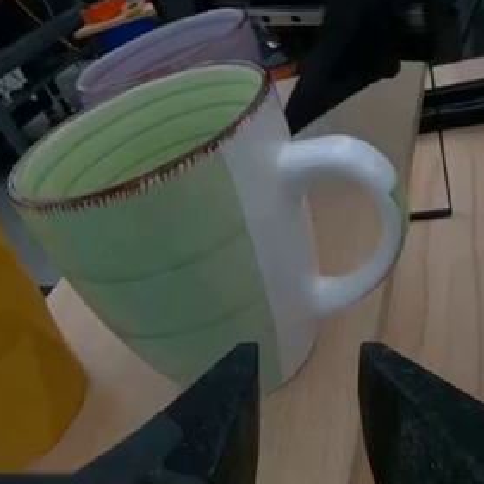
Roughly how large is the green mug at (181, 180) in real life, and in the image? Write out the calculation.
Actual size ≈ 10.8 cm
Endpoints: (100, 104), (323, 314)
Size in the image = √((323 − 100)² + (314 − 104)²) = 306 px
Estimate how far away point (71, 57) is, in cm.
366.9
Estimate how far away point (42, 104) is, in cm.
370.2
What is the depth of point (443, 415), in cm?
7.4
